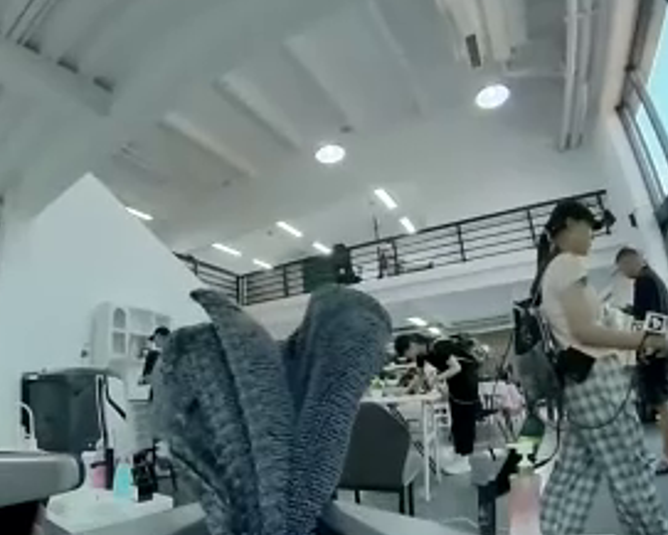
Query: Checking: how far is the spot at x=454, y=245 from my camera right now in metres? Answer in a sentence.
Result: The distance from the camera to the spot at x=454, y=245 is 7.10 metres.
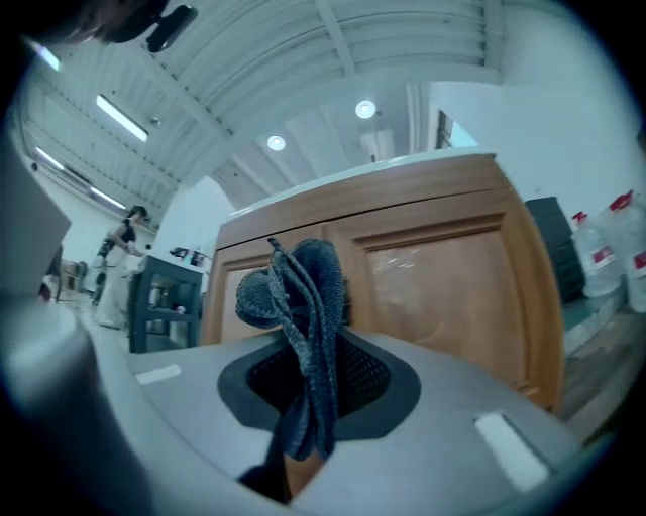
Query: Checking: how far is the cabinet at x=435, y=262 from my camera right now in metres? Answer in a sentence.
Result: The distance from the camera to the cabinet at x=435, y=262 is 0.14 metres.
